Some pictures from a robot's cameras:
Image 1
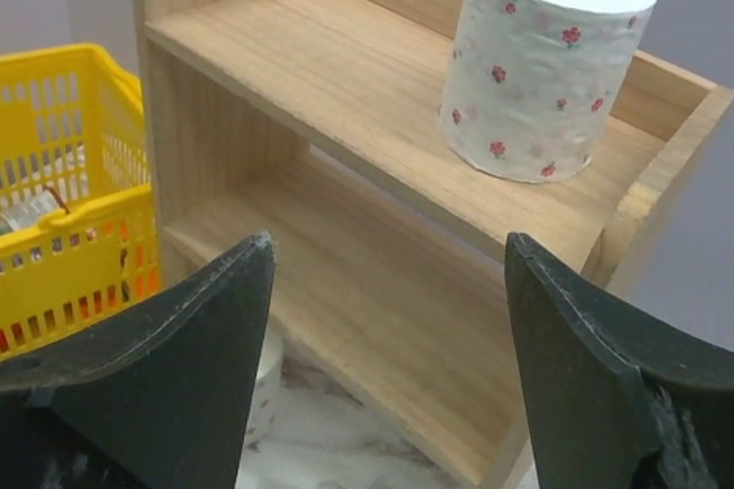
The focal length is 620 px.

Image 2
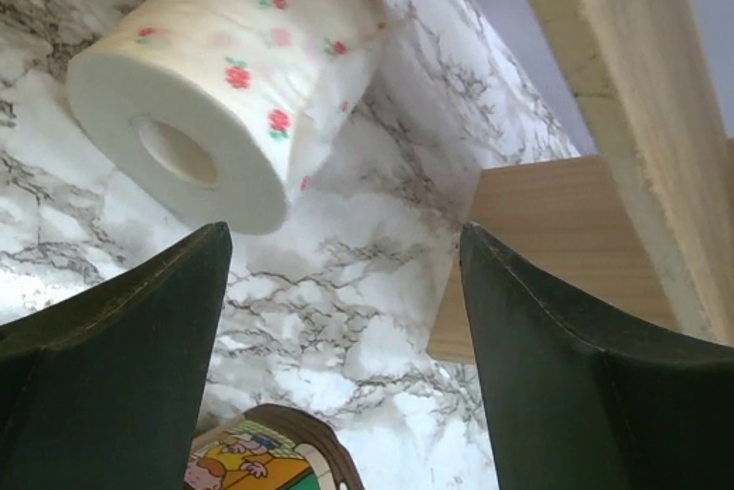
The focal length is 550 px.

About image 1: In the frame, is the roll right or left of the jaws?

right

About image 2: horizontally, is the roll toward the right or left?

left

